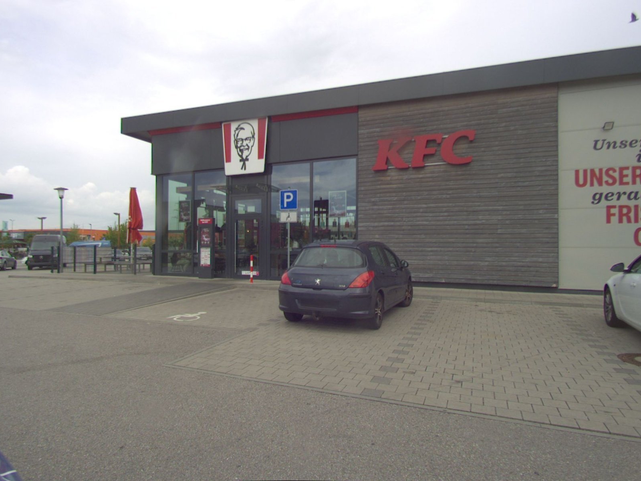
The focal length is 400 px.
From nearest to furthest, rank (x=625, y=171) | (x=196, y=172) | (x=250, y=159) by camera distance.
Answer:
(x=625, y=171) < (x=250, y=159) < (x=196, y=172)

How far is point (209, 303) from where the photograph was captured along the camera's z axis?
9.68 m

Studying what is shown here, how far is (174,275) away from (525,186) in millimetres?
12527

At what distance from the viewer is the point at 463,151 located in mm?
11816

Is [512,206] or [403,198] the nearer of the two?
[512,206]

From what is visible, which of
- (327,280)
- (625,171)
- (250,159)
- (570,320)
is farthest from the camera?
(250,159)

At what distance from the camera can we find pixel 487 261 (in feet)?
37.9

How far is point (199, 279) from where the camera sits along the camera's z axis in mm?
14568

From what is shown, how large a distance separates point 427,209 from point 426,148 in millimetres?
1741

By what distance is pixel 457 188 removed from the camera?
38.8ft

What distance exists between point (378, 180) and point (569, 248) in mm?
5381

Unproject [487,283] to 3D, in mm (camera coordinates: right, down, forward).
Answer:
(4637, 1161, 11517)

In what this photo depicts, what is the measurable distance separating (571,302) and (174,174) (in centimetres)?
1370

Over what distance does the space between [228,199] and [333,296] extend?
9451 mm

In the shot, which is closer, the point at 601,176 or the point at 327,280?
the point at 327,280

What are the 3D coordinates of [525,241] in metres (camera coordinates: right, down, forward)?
(5.53, 0.03, 11.24)

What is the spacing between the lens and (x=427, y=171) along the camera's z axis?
1216 centimetres

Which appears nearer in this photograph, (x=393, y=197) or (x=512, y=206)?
(x=512, y=206)

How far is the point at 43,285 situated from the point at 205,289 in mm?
6560

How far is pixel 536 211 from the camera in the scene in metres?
11.1

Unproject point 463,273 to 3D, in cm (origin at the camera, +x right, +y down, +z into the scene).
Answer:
(406, 93, 1176)

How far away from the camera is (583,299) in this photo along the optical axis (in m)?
10.00

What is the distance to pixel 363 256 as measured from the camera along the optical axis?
651cm
